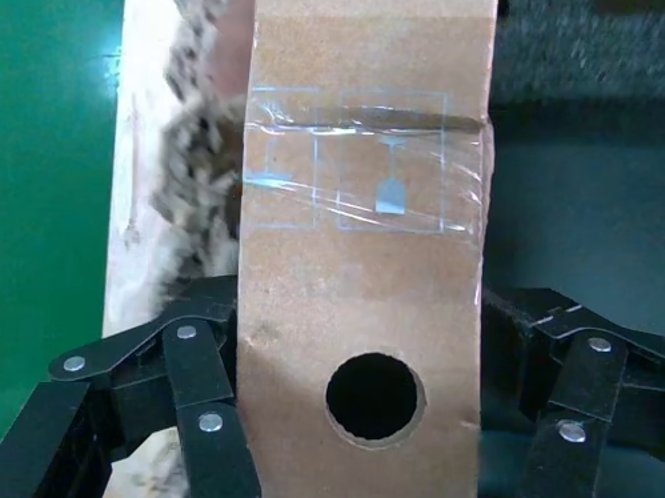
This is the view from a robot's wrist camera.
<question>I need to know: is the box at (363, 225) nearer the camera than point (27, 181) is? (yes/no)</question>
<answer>Yes.</answer>
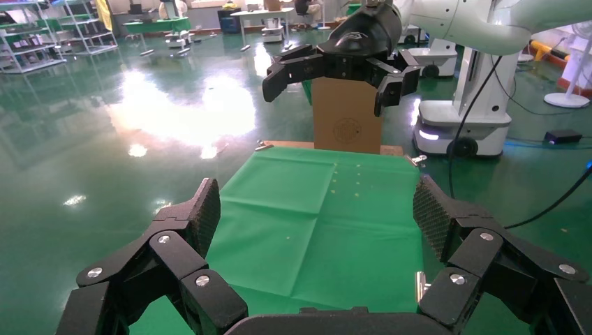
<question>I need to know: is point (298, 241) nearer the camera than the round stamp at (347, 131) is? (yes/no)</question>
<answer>Yes.</answer>
